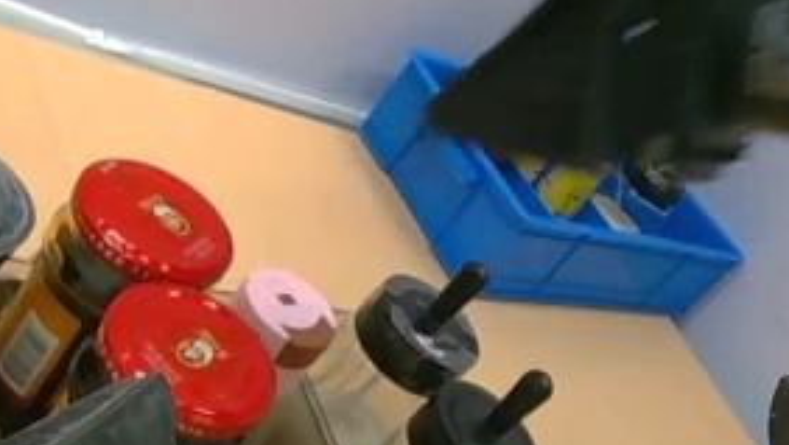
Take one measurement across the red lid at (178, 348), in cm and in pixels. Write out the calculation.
Actual size ≈ 6.5 cm
Opposite edges: (118, 298), (262, 418)
Apparent size = √((262 − 118)² + (418 − 298)²) = 187 px
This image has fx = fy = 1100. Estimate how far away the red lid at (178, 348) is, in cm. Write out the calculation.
Distance from the camera = focal length × actual size ÷ apparent size = 1100 × 6.5 ÷ 187 = 38.2 cm
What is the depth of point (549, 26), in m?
0.36
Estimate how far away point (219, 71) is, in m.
0.82
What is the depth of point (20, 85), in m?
0.66
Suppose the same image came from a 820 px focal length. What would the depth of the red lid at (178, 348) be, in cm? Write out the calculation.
Distance from the camera = focal length × actual size ÷ apparent size = 820 × 6.5 ÷ 187 = 28.5 cm
